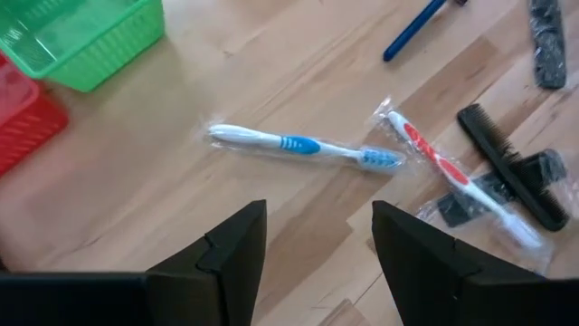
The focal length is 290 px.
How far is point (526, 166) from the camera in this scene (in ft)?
0.86

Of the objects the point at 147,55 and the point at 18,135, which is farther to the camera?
the point at 147,55

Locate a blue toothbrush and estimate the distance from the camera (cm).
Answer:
(303, 146), 24.2 cm

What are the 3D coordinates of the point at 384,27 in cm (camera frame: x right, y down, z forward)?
(9.1, -13.5, 28.4)

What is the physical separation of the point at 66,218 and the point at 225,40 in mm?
200

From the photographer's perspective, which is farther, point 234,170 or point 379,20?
point 379,20

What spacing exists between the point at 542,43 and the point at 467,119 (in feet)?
0.41

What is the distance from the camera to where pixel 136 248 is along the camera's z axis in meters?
0.23

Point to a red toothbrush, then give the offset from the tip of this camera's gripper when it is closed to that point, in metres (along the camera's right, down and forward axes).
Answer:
(438,163), offset (0.117, -0.021, 0.143)

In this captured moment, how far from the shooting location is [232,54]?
26.7 centimetres

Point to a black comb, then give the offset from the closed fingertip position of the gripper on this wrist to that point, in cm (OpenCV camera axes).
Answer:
(507, 163), offset (18.2, -2.1, 14.9)

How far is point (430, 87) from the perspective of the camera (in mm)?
275

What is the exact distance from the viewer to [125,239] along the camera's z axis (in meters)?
0.23

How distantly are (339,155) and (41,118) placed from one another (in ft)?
0.74

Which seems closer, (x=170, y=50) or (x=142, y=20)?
(x=142, y=20)

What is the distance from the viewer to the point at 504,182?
257 mm

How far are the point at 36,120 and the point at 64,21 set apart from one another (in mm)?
111

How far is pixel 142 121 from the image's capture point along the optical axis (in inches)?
9.79

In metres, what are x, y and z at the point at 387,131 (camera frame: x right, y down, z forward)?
(0.086, -0.031, 0.261)

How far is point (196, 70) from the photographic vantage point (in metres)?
0.26
